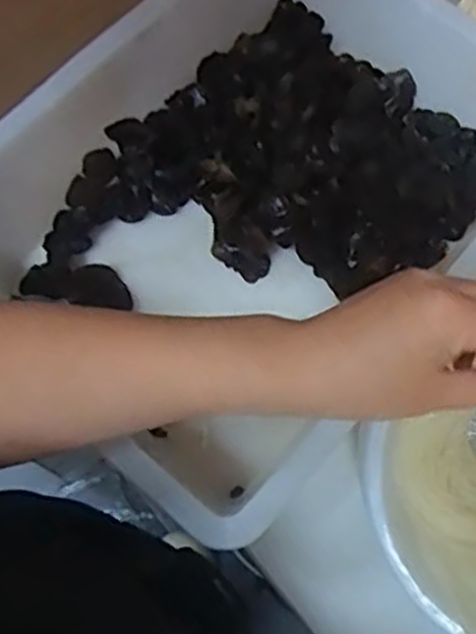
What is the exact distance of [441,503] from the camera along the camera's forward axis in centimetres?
43.1

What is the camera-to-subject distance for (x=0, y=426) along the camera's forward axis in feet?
1.091

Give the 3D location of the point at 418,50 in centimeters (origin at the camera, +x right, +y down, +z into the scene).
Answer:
(12.9, -19.0, 55.1)

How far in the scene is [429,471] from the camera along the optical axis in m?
0.432

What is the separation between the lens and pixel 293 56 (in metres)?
0.570

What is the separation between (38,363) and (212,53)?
1.073 feet

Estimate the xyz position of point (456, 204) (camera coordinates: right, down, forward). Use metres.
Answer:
(0.151, -0.078, 0.536)

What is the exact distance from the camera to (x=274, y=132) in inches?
22.07

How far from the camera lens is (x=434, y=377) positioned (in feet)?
1.113

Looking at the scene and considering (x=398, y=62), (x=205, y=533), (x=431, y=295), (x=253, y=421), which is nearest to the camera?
(x=431, y=295)

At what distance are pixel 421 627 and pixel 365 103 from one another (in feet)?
1.143

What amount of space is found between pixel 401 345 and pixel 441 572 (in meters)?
0.161

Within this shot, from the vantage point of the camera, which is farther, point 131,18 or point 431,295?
point 131,18

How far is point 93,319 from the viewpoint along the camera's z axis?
1.131 feet

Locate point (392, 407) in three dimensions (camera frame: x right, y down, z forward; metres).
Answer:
(0.069, 0.040, 0.348)

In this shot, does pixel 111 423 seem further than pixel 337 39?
No

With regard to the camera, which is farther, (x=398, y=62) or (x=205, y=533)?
(x=398, y=62)

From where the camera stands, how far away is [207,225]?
558 mm

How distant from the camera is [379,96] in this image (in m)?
0.555

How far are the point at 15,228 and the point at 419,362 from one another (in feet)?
1.011

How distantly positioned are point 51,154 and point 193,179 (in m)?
0.098

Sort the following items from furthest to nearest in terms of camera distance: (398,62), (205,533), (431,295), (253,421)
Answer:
(398,62) > (253,421) > (205,533) > (431,295)

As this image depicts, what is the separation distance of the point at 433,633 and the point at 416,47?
15.36 inches
